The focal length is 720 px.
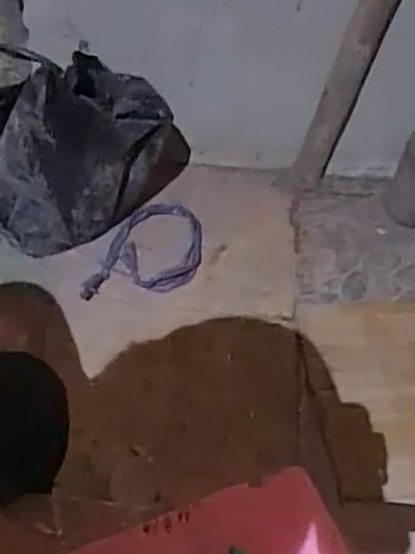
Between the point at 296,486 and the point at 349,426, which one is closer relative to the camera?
the point at 296,486

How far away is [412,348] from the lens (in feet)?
3.725

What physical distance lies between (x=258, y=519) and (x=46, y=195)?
711mm

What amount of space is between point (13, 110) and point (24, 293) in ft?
1.020

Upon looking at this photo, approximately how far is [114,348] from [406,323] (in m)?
0.462

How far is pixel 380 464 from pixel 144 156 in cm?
56.6

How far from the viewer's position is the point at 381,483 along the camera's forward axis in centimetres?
101.6

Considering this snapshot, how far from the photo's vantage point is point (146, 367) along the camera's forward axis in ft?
3.596

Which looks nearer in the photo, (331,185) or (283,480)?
(283,480)

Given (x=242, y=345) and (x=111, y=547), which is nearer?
(x=111, y=547)

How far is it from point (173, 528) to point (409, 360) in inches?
26.15

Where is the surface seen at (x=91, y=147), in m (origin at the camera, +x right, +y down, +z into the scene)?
(-0.176, -0.197, 1.071)

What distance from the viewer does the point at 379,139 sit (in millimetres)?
1331

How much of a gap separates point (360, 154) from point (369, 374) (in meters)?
0.449

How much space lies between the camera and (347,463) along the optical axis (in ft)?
3.366

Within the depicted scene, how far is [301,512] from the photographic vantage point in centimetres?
56.8

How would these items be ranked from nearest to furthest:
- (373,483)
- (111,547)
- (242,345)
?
(111,547), (373,483), (242,345)

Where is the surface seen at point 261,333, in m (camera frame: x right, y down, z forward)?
(0.083, 0.088, 1.146)

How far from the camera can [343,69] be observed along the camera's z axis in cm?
114.0

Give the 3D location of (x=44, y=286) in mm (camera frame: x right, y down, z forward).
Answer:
(-268, 14, 1156)

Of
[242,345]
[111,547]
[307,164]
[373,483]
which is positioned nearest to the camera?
[111,547]

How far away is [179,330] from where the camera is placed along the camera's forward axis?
113.7 cm

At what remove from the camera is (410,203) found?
1.252 meters
